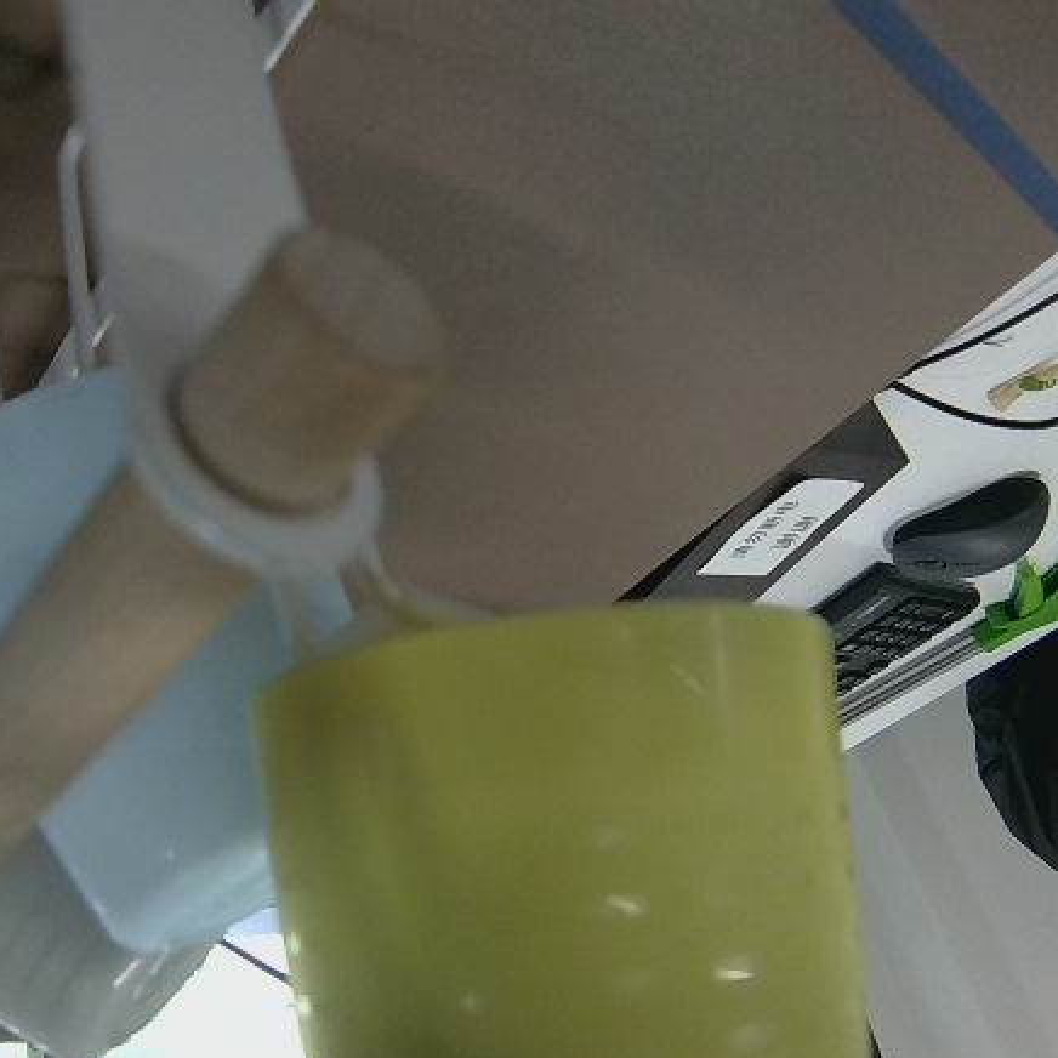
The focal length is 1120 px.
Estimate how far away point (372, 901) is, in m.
0.11
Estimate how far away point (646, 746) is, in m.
0.11
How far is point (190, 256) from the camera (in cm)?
8.5
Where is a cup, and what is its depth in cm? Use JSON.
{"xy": [561, 848], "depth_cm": 10.8}
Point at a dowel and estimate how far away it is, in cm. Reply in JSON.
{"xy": [314, 365], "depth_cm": 7.0}
